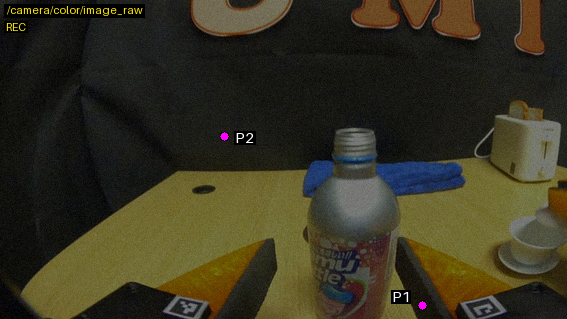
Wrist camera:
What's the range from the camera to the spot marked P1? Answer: 0.084 m
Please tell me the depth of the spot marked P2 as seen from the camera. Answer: 0.597 m
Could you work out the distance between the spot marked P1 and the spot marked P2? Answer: 0.567 m
